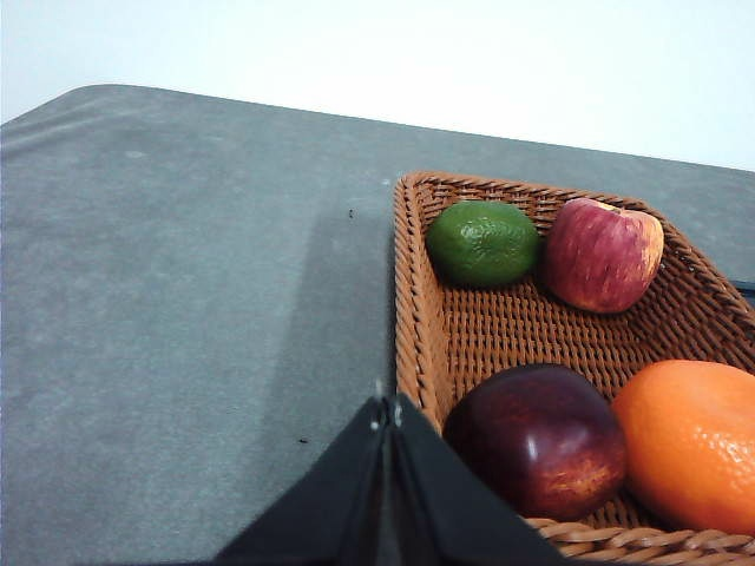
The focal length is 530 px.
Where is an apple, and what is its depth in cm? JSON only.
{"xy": [604, 248], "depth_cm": 32.5}
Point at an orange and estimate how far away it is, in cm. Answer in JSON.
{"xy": [685, 412], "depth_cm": 21.2}
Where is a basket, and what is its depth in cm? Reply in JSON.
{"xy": [457, 335], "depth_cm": 32.3}
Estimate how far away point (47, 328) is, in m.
0.295
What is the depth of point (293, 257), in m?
0.393
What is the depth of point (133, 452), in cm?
23.8
